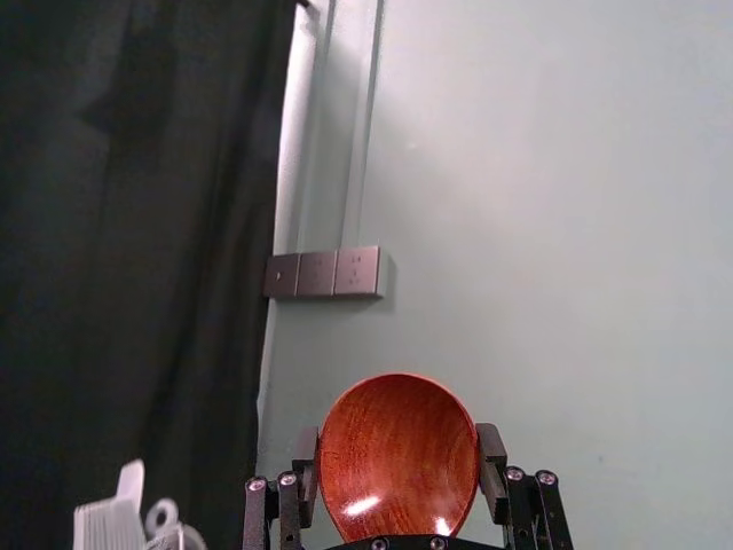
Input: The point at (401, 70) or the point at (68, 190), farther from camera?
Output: point at (401, 70)
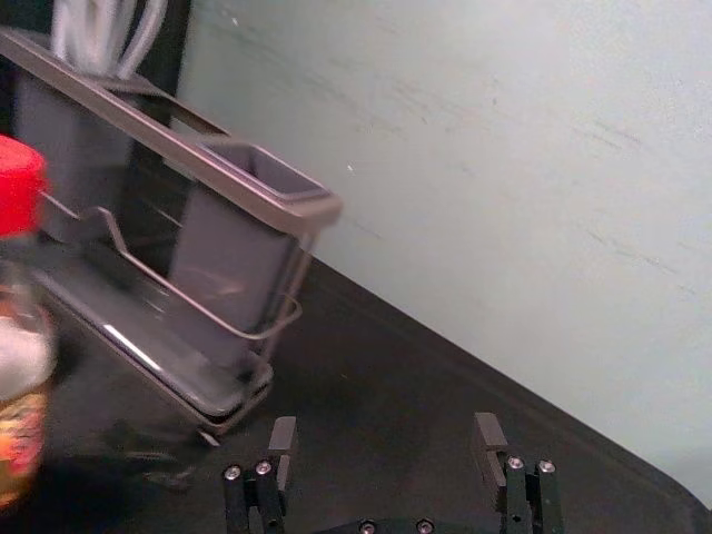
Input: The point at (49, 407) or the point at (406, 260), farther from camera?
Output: point at (406, 260)
